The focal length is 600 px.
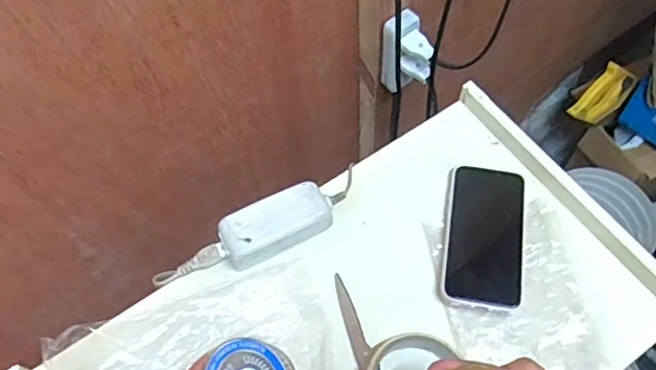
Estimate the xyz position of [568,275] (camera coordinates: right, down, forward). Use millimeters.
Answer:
(220, 83, 544)

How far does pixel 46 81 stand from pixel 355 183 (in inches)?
11.74

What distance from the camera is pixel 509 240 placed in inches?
21.80

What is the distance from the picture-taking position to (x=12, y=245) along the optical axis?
2.115ft

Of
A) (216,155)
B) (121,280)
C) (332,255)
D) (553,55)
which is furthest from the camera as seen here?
(553,55)

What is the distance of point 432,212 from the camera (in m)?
0.586

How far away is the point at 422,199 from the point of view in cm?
59.4

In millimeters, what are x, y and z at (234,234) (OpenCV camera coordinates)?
(-86, 46, 548)

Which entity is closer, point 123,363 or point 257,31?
point 123,363

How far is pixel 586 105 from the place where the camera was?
1.083 meters

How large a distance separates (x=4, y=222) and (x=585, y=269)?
1.877 feet

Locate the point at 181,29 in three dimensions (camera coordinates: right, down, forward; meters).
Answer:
(-0.140, -0.148, 0.569)

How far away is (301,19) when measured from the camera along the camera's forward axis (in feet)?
2.199

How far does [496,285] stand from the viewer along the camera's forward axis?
53.7cm

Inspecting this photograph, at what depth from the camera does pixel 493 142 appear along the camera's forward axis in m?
0.622

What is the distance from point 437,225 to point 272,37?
277 millimetres

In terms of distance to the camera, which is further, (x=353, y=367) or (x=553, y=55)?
(x=553, y=55)

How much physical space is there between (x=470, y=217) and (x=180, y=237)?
0.443 m

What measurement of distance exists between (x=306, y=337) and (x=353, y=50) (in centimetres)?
40.4

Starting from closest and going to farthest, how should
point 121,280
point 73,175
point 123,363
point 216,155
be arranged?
point 123,363 < point 73,175 < point 216,155 < point 121,280

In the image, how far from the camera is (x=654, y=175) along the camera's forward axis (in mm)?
1154

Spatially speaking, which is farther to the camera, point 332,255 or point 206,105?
point 206,105

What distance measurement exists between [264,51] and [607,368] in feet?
1.521
